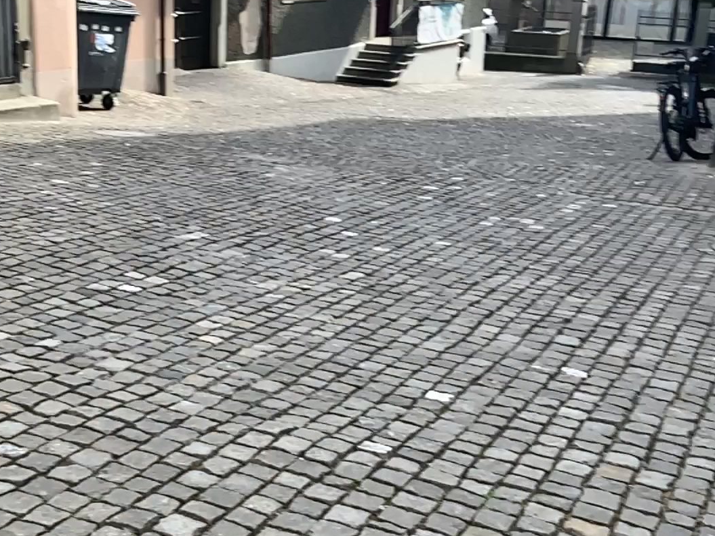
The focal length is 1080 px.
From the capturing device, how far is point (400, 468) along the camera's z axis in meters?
3.29

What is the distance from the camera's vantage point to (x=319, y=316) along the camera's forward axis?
4.79 meters

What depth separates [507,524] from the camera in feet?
9.83

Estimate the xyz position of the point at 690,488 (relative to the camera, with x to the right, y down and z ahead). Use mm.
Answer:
(1016, 677, 3367)

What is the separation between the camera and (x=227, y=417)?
352 cm

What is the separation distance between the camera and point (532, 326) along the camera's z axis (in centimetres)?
495

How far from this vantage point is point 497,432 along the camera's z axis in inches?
144

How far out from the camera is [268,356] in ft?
13.7

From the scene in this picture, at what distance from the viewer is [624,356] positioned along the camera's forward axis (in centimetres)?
463

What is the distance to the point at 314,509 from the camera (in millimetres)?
2954
